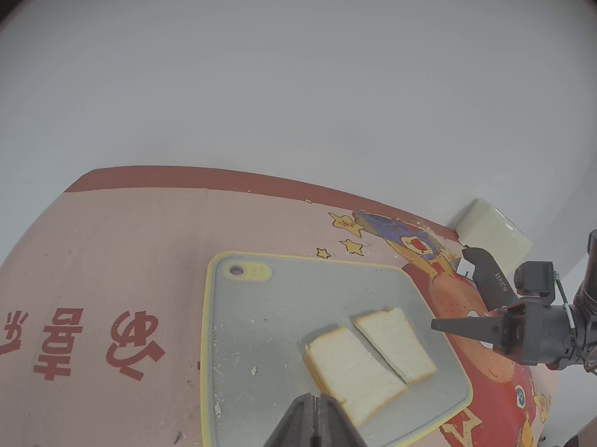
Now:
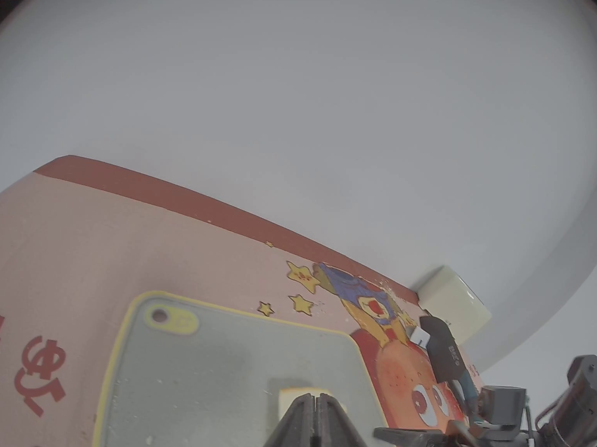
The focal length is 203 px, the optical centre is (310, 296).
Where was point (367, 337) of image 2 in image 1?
[417, 271]
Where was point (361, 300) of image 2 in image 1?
[404, 240]
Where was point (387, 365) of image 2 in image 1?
[440, 294]
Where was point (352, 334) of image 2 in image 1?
[403, 268]
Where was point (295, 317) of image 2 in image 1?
[350, 258]
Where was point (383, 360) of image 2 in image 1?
[435, 290]
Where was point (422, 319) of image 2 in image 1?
[465, 251]
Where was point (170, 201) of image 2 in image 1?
[207, 182]
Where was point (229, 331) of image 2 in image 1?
[299, 273]
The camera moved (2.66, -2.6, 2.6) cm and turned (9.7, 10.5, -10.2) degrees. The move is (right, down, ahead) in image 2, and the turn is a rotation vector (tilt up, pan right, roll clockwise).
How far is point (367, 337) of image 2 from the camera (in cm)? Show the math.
In image 1: (417, 271)
Lens distortion: too large to triangulate
Depth ≈ 30.9 cm
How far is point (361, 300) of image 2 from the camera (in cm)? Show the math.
In image 1: (404, 240)
Lens distortion: too large to triangulate
Depth ≈ 39.0 cm
